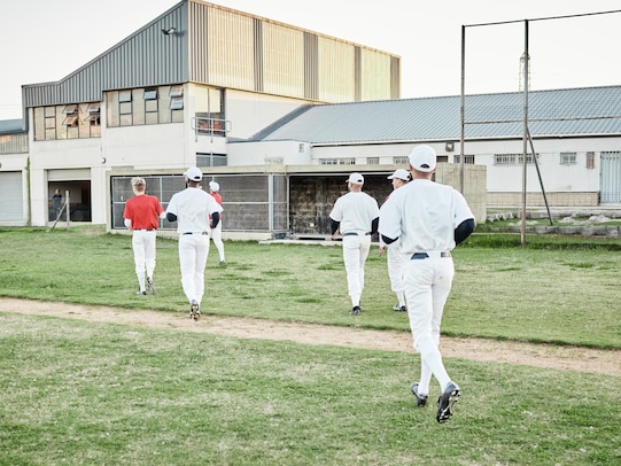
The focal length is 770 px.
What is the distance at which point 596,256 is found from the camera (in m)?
20.2

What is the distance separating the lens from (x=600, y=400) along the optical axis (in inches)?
270

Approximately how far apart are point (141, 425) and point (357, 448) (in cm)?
180

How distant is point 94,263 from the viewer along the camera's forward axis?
66.7 feet

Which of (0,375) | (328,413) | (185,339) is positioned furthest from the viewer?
(185,339)

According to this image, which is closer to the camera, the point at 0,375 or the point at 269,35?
the point at 0,375

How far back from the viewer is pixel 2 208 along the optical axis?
5039cm

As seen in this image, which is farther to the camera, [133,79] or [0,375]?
[133,79]

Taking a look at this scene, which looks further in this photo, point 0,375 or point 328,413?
point 0,375

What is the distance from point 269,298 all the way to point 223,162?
30726mm

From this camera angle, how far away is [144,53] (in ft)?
141

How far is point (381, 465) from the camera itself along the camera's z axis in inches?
210

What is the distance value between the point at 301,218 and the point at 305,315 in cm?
1715

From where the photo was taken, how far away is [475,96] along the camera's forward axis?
44.2m

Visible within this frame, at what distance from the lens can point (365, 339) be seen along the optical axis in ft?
33.5

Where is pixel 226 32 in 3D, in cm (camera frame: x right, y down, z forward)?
(-471, -1126, 4324)

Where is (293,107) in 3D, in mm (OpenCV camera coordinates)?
(-1106, -8076, 49357)

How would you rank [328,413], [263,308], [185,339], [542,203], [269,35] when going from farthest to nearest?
[269,35]
[542,203]
[263,308]
[185,339]
[328,413]

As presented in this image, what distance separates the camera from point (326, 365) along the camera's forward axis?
831 cm

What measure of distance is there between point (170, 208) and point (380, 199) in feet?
53.0

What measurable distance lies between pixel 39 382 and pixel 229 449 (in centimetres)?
289

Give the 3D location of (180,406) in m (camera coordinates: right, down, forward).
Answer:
(-1.14, 1.53, 6.75)

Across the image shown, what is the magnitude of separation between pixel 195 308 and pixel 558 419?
657cm
